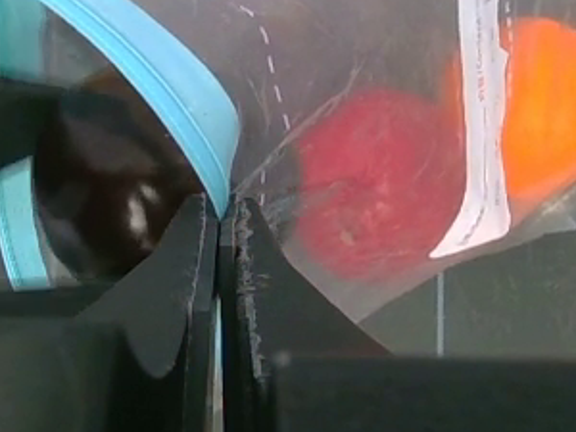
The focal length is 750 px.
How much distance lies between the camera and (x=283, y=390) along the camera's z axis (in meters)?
0.035

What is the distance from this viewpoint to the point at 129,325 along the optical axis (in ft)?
0.275

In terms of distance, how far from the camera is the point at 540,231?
37.3 centimetres

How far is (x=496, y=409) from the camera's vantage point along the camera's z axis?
0.113 feet

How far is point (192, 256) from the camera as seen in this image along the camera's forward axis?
10.8 cm

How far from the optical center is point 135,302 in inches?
3.57

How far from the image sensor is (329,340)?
84mm

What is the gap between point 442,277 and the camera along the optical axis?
1.280ft

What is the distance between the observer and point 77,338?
0.116 feet
